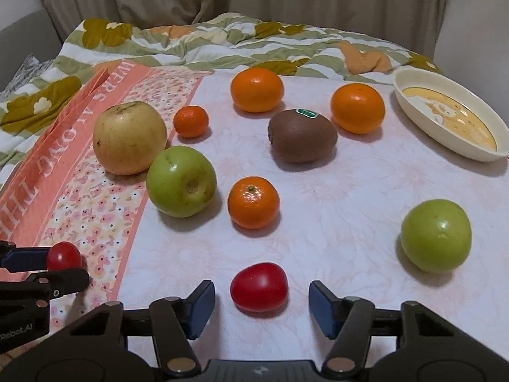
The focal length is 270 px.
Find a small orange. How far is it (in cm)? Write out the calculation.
Location: (253, 198)
Opposite edges: (253, 176), (253, 229)
Apparent size = 229 − 176 = 53 px
Real size ≈ 3.7 cm
Distance from the camera = focal length × real size ÷ apparent size = 270 × 3.7 ÷ 53 = 18.8 cm
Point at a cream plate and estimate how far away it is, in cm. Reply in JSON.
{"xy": [441, 106], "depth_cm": 31.2}
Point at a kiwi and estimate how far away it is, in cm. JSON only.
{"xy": [302, 136], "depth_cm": 21.6}
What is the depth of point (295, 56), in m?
0.775
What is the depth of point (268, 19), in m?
1.145
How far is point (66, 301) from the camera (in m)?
0.165
